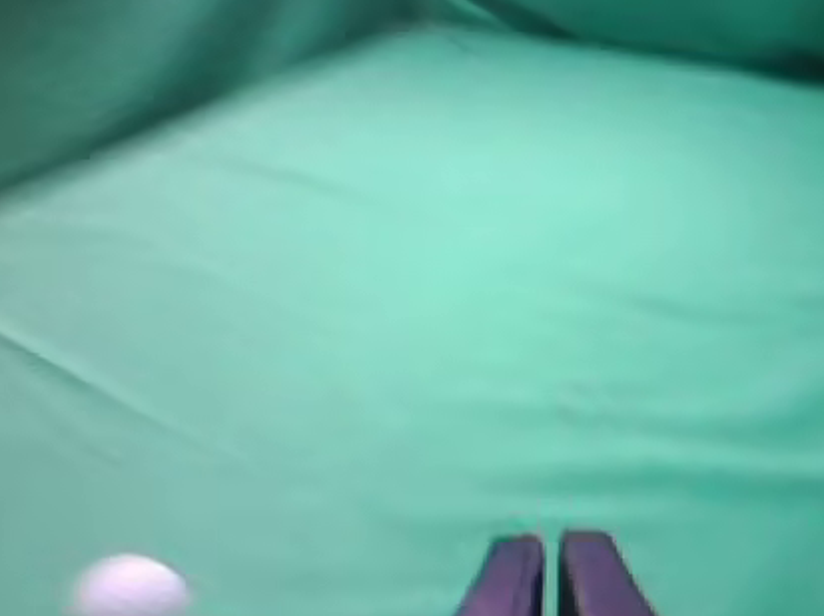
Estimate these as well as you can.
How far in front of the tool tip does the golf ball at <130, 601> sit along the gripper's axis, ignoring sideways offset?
18.7 centimetres
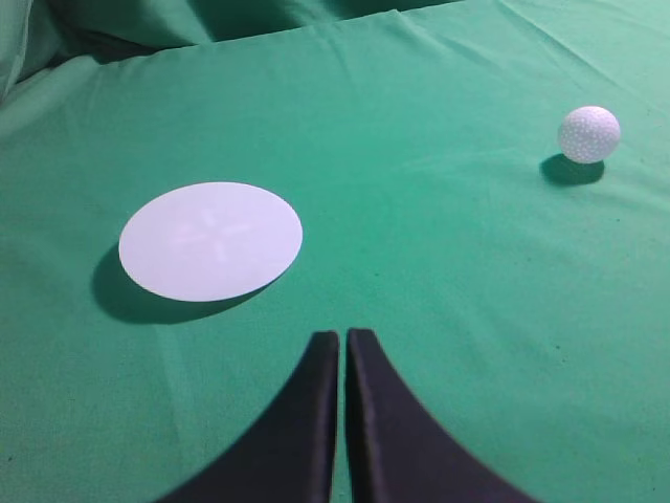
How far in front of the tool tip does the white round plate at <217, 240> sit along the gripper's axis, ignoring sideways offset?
21.7 centimetres
